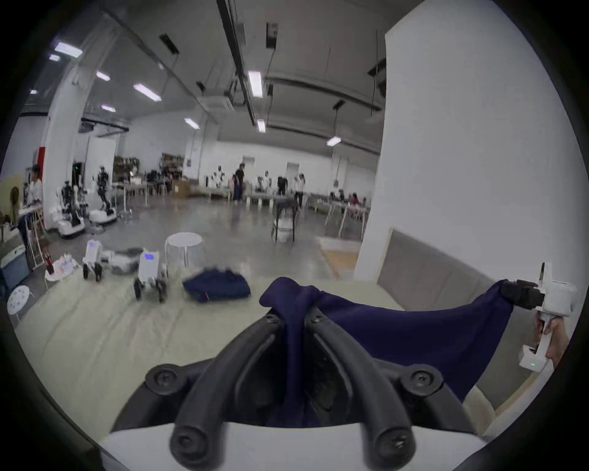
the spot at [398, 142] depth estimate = 108.6 centimetres
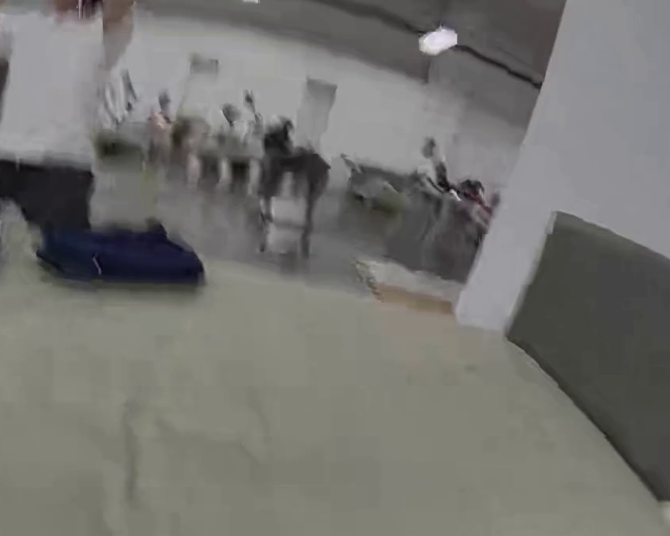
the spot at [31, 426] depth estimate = 35.1 centimetres
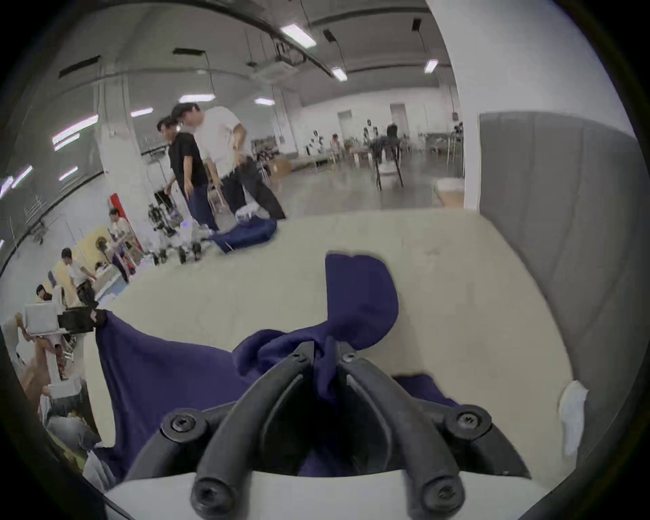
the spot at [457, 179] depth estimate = 253.4 centimetres
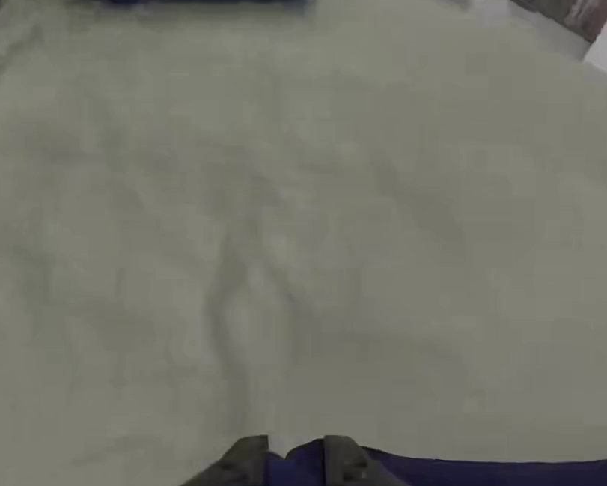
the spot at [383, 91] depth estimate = 37.1 centimetres
